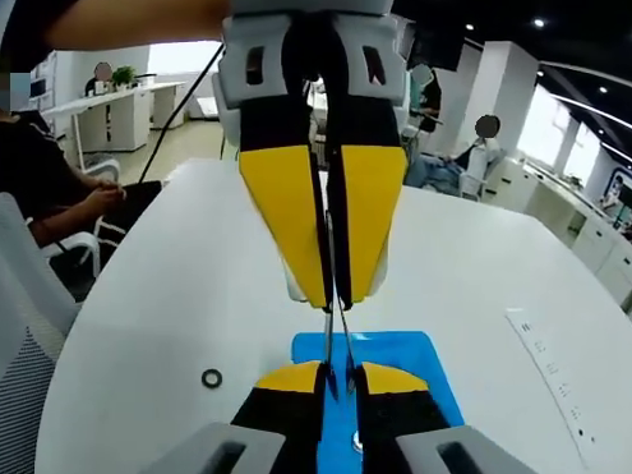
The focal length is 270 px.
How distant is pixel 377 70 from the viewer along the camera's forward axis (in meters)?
0.088

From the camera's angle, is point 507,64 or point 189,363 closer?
point 189,363

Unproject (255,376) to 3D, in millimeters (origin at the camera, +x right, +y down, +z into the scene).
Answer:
(-56, 122, 214)

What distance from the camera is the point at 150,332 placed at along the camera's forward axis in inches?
8.71

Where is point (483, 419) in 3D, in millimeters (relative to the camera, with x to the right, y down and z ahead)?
(164, 186, 187)

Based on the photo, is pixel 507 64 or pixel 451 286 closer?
pixel 451 286

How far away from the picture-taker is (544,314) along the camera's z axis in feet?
1.091

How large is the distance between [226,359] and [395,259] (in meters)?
0.281

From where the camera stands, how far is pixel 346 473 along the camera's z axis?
0.146 meters

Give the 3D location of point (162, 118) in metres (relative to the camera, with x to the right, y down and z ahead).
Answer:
(-2.306, -1.743, 3.264)

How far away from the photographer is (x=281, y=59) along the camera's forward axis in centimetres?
8.6

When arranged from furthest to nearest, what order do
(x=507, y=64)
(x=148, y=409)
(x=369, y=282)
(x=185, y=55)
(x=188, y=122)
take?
(x=188, y=122), (x=185, y=55), (x=507, y=64), (x=148, y=409), (x=369, y=282)

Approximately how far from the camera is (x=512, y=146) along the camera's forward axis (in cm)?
325.4

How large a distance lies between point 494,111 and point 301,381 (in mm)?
4292

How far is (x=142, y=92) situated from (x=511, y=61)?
16.013ft

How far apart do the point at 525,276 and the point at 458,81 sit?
4.409 meters

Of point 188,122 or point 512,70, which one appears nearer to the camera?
point 512,70

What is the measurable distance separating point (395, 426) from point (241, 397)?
0.585 ft

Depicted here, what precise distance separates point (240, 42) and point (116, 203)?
0.831 m

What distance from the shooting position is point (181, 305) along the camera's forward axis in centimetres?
25.9

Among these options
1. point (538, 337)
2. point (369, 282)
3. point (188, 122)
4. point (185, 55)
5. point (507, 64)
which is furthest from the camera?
point (188, 122)

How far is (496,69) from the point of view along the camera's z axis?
108.29 inches

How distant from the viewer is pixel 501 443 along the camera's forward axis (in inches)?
6.29
